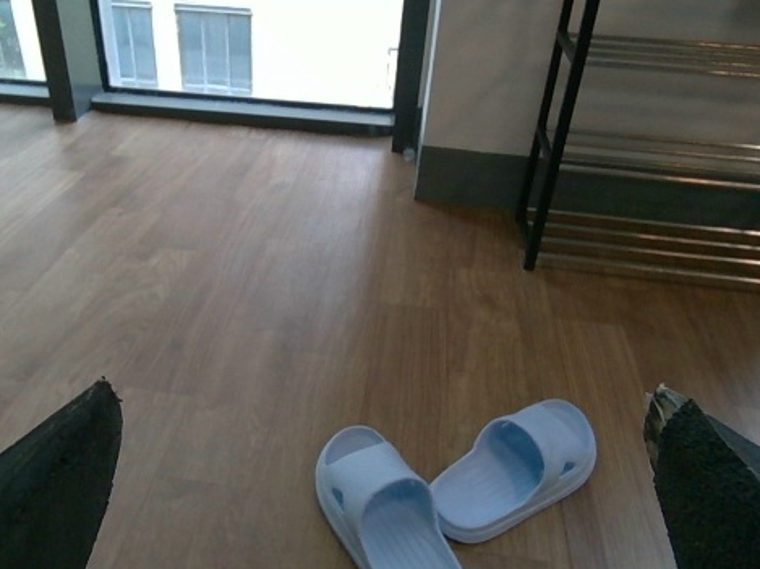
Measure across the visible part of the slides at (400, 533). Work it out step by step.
Physical size ≈ 9.5 cm
Edge pixels: (355, 563), (436, 511)
Apparent size = sqrt((436 - 355)^2 + (563 - 511)^2) = 96 px
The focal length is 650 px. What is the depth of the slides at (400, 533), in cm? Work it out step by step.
Depth = focal length * physical size / apparent size = 650 * 9.5 / 96 = 64.3 cm
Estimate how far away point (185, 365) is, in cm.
86.9
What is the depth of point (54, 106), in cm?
168.5
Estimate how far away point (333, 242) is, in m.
1.153
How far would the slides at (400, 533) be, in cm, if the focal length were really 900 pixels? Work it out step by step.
Depth = focal length * physical size / apparent size = 900 * 9.5 / 96 = 89.1 cm
